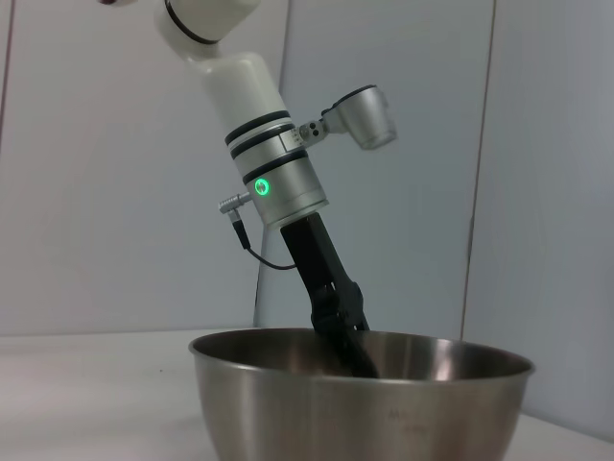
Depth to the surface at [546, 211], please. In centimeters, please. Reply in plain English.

From where the picture was taken, the surface at [546, 211] is about 64 centimetres away.

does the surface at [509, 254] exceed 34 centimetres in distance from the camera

yes

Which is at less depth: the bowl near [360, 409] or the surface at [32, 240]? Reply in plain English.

Depth-wise, of the bowl near [360, 409] and the surface at [32, 240], the nearer is the bowl near [360, 409].

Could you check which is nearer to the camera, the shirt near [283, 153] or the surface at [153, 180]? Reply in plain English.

I'd need a view that shows the shirt, and this one doesn't.

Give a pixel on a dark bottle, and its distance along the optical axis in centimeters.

I can't find the dark bottle in this picture.

